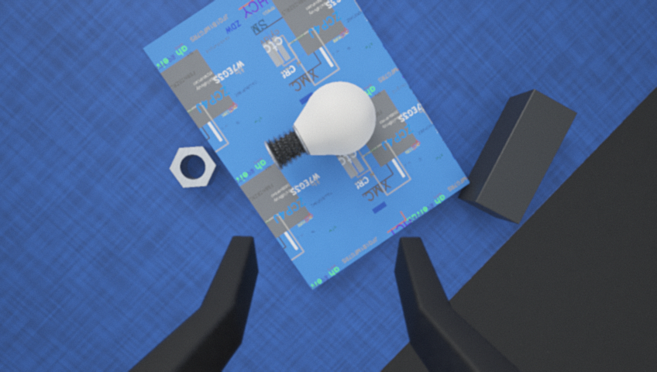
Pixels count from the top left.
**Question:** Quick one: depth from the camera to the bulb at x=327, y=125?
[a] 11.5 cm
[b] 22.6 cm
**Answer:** b

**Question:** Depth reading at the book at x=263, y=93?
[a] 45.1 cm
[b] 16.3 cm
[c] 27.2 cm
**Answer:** c

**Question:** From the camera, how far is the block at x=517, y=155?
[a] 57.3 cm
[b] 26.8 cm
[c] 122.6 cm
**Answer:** b

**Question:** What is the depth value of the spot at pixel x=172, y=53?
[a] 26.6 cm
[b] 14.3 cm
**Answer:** a

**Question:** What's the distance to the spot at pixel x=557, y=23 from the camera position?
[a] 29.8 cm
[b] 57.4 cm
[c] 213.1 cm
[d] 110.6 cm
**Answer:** a

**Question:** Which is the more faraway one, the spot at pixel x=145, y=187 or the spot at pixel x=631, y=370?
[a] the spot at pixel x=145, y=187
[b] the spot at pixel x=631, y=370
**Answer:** b

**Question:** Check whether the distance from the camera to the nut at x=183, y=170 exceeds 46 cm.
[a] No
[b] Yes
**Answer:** a

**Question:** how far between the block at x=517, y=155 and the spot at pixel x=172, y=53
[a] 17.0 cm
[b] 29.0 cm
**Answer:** b

